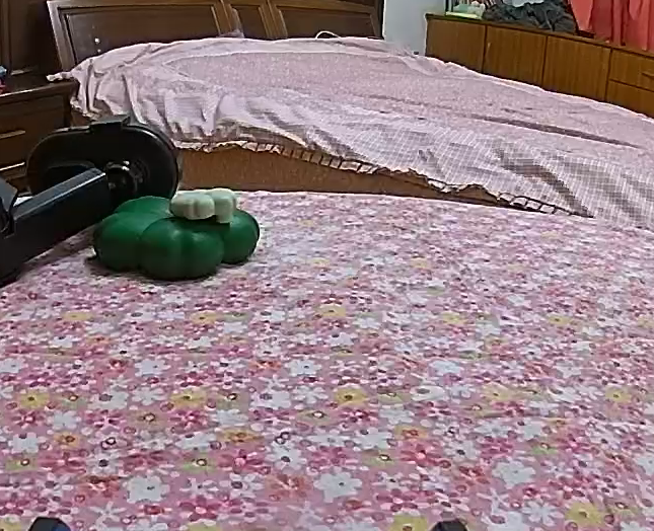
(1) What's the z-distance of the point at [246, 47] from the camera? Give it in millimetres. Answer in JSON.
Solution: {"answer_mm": 2141}
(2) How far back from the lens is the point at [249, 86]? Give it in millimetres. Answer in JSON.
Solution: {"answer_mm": 1675}
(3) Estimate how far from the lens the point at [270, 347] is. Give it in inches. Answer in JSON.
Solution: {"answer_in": 10.4}
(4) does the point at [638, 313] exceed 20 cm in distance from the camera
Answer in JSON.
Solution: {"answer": true}
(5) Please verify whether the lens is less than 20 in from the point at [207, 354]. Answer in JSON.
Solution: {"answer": true}
